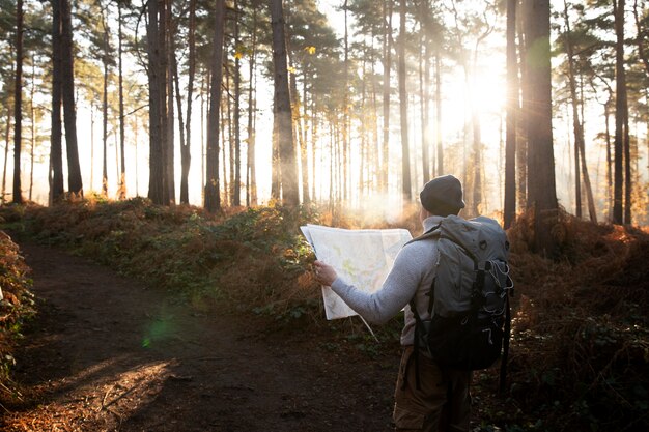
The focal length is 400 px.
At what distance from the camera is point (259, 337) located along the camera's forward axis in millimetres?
6148

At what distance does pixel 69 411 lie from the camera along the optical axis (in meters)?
3.71

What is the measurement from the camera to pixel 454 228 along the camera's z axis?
223 cm

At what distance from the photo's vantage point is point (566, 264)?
29.5 feet

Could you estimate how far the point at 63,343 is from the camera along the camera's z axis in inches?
204

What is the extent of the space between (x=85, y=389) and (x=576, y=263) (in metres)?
9.42

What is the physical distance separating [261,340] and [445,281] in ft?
14.8

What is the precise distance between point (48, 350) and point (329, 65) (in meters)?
26.8

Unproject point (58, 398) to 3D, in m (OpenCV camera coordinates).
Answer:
(-2.61, 1.79, 3.90)

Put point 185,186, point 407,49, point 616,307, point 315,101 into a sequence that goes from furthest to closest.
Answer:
point 315,101
point 407,49
point 185,186
point 616,307

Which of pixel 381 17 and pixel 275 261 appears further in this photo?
pixel 381 17

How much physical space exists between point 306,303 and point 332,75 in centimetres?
2522

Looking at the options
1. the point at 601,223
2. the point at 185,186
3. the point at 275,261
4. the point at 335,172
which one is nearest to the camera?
the point at 275,261

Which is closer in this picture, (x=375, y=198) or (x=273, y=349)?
(x=273, y=349)

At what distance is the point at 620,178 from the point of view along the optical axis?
17234 mm

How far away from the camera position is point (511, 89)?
1516cm

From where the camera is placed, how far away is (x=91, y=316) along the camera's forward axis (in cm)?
635

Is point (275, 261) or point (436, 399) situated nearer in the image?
point (436, 399)

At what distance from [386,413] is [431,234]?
289 cm

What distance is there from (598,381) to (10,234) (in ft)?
49.7

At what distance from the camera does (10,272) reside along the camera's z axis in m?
5.18

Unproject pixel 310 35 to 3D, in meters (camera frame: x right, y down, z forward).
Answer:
(-0.86, -11.13, 24.50)

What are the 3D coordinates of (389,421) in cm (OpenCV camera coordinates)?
(68, 217, 420)
